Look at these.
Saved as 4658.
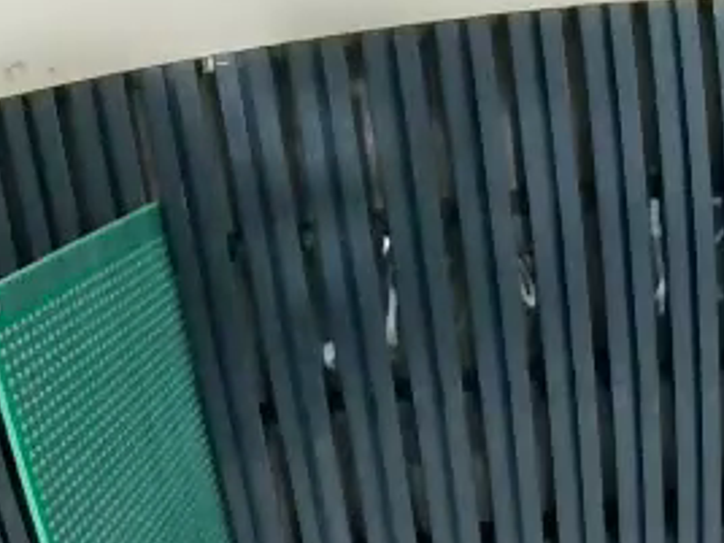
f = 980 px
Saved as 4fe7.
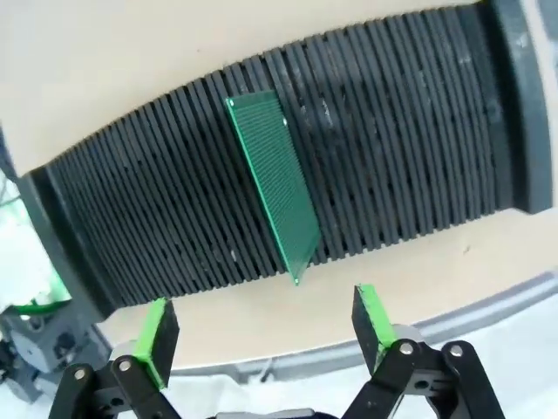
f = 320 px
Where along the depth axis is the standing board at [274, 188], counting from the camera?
Roughly 19.0 centimetres

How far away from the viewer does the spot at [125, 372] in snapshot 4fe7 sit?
Roughly 8.2 centimetres

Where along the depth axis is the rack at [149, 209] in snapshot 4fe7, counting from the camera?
Roughly 26.6 centimetres

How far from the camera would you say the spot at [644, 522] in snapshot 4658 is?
Roughly 23.3 centimetres

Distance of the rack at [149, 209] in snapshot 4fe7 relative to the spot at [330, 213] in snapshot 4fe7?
Roughly 15.8 centimetres

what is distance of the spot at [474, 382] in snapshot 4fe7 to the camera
Roughly 7.3 centimetres

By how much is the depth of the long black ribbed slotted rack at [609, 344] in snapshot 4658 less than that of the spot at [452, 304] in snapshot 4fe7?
7.4 centimetres

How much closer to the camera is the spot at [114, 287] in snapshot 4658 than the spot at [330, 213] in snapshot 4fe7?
6.0 centimetres

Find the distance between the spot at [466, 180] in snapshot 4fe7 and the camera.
Roughly 22.7 centimetres

